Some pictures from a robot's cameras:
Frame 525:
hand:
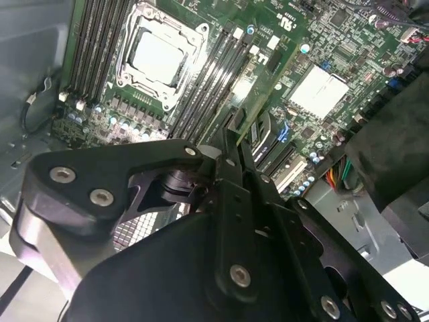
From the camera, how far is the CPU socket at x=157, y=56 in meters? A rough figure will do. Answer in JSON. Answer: {"value_m": 0.27}
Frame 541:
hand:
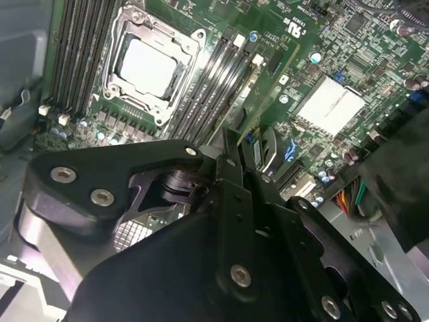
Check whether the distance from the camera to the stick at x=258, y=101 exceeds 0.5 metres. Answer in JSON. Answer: {"value": false}
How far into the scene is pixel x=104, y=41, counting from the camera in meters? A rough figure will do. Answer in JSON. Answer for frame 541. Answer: {"value_m": 0.23}
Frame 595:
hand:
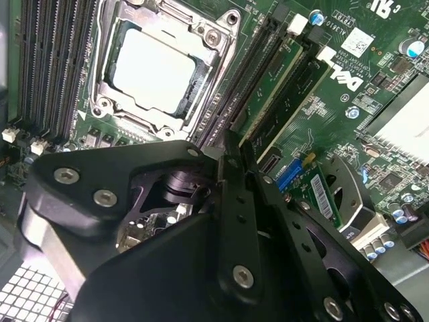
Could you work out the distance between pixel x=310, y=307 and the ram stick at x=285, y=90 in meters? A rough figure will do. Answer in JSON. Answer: {"value_m": 0.12}
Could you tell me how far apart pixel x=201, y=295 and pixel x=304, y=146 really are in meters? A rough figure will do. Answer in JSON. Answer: {"value_m": 0.14}
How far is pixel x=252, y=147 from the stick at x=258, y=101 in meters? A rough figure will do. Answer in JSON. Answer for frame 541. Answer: {"value_m": 0.04}
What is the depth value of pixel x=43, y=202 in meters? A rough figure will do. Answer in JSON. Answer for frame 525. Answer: {"value_m": 0.07}
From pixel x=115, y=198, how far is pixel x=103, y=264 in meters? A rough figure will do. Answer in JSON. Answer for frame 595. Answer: {"value_m": 0.02}
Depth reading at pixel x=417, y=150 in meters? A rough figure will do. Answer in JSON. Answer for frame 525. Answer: {"value_m": 0.20}
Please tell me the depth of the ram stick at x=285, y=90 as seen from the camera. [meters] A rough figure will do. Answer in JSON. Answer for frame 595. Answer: {"value_m": 0.16}
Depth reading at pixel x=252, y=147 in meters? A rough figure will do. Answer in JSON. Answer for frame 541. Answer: {"value_m": 0.25}
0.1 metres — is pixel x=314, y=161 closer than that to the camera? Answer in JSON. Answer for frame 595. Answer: {"value": false}
